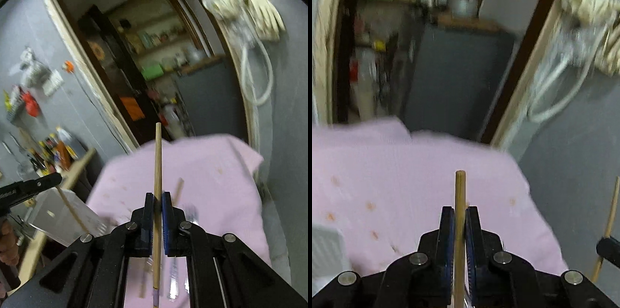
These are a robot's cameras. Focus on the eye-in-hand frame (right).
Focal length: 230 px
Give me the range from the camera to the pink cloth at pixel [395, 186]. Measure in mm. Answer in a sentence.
The depth at the pink cloth at pixel [395, 186] is 376 mm.

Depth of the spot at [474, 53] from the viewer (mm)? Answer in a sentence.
From the viewpoint of this photo, the spot at [474, 53] is 1034 mm away.

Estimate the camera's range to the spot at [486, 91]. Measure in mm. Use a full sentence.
The distance between the camera and the spot at [486, 91] comes out to 1222 mm.

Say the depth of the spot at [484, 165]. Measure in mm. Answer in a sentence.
The distance between the lens and the spot at [484, 165] is 492 mm.

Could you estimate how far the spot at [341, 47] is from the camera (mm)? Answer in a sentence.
Relative to the camera, the spot at [341, 47] sits at a depth of 1135 mm.

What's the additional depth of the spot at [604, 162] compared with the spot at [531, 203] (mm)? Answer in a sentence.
The extra depth of the spot at [604, 162] over the spot at [531, 203] is 186 mm.

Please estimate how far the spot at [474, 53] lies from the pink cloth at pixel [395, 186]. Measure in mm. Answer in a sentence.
A string stretched from the spot at [474, 53] to the pink cloth at pixel [395, 186] would measure 868 mm.

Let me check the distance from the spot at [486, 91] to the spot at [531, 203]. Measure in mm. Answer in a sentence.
As the crow flies, the spot at [486, 91] to the spot at [531, 203] is 879 mm.

